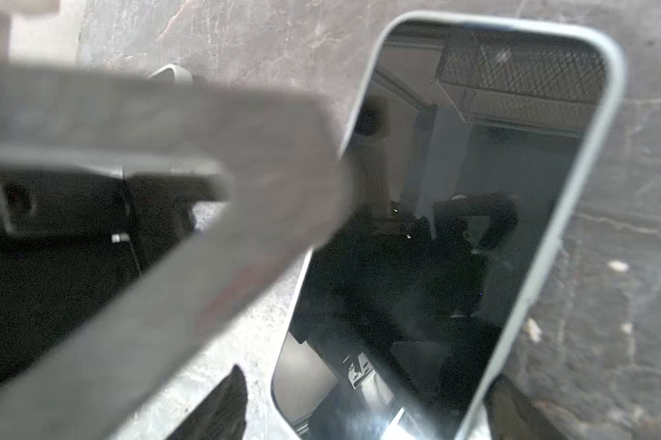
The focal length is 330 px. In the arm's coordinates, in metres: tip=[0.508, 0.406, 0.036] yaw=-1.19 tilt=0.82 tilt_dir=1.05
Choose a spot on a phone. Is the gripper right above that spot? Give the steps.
Phone: pixel (491, 97)
Spot straight below the gripper: (400, 367)
Offset right in the image ≈ 0.035 m
Offset up in the image ≈ 0.081 m
Image right, in the arm's axes = (cos(yaw), sin(yaw)) = (cos(-1.19), sin(-1.19)) = (0.372, -0.928)
Image up, in the arm's axes = (-sin(yaw), cos(yaw)) = (0.928, 0.372)
Move = offset right * image right + offset up * image up = 0.035 * (0.372, -0.928) + 0.081 * (0.928, 0.372) = (0.088, -0.002) m
Goal = tip + move = (0.508, 0.406) + (0.088, -0.002) = (0.596, 0.404) m
Length of the move = sqrt(0.088^2 + (-0.002)^2) = 0.088 m
Lined up (within 0.02 m)? 0.088 >= 0.02, so no
